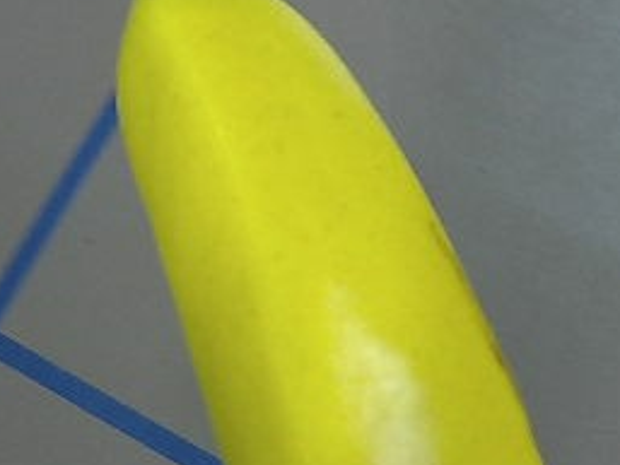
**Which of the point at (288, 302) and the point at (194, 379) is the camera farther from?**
The point at (194, 379).

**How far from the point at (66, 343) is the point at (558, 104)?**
23.5 cm.

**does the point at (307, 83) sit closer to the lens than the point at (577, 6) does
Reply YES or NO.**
YES.

